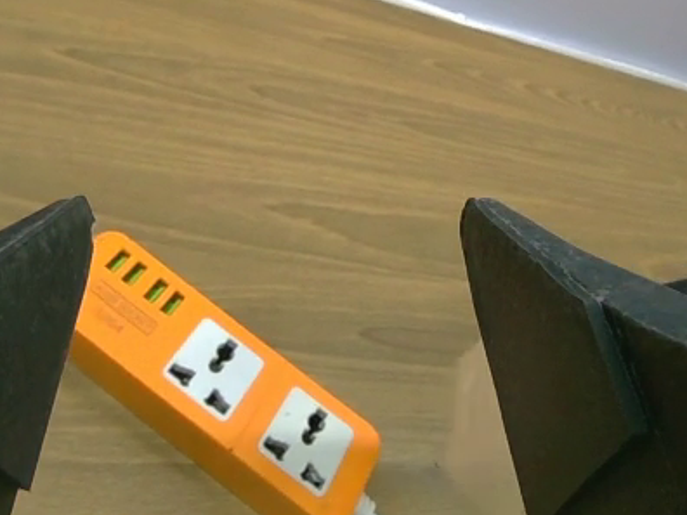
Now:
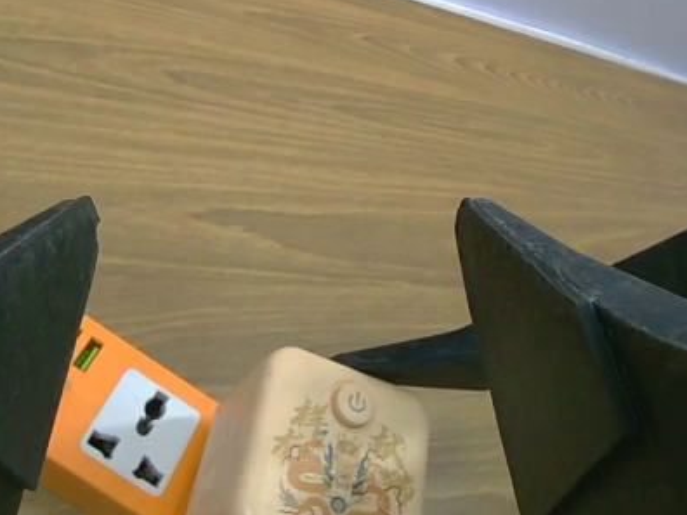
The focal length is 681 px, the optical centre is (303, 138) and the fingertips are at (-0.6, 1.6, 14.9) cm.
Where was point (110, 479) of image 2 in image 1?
[186, 402]
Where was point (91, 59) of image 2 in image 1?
[186, 74]
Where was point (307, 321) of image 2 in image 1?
[367, 305]
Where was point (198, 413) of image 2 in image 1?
[262, 361]
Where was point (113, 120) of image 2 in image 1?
[203, 124]
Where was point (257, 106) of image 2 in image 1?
[330, 119]
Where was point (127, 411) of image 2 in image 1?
[202, 351]
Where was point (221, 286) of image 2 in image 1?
[290, 268]
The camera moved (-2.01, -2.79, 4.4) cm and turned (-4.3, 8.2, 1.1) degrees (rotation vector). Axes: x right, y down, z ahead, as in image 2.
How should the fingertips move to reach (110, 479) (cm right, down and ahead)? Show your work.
In image 1: (186, 402)
Lens distortion: small
Without the rotation = (186, 402) rotated by (4.3, -8.2, -1.1) degrees = (92, 356)
Parallax in y = 356 - 479 = -123 px
Pixels from centre = 356 - 138 = 218 px
Depth = (focal length × move down - pixels from centre × move ahead) / parallax = (681 × (-2.79) - 218 × 4.4) / (-123) = (-1899.99 - 959.2) / (-123) = -2859.19 / (-123) = 23.2 cm
Right of the camera ≈ -6.7 cm
Down from the camera ≈ 11.7 cm
Offset = (right, down, depth) - fingertips = (-6.7, 11.7, 23.2) - (-0.6, 1.6, 14.9) = (-6.1, 10.1, 8.3) cm
If I closed now, would that point be between the fingertips? no
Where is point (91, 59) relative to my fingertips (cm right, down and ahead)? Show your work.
In image 1: (186, 74)
Lens distortion: small
Without the rotation = (186, 74) rotated by (4.3, -8.2, -1.1) degrees = (79, 22)
Parallax in y = 22 - 59 = -37 px
Pixels from centre = 22 - 138 = -116 px
Depth = (focal length × move down - pixels from centre × move ahead) / parallax = (681 × (-2.79) - (-116) × 4.4) / (-37) = (-1899.99 - (-510.4)) / (-37) = -1389.59 / (-37) = 37.6 cm
Right of the camera = (x - centre x) × depth / focal length = (91 - 303) × 37.6 / 681 = -11.7 cm
Down from the camera = (y - centre y) × depth / focal length = (59 - 138) × 37.6 / 681 = -4.4 cm
Offset = (right, down, depth) - fingertips = (-11.7, -4.4, 37.6) - (-0.6, 1.6, 14.9) = (-11.1, -6.0, 22.7) cm
If I closed now, would that point be between the fingertips? no
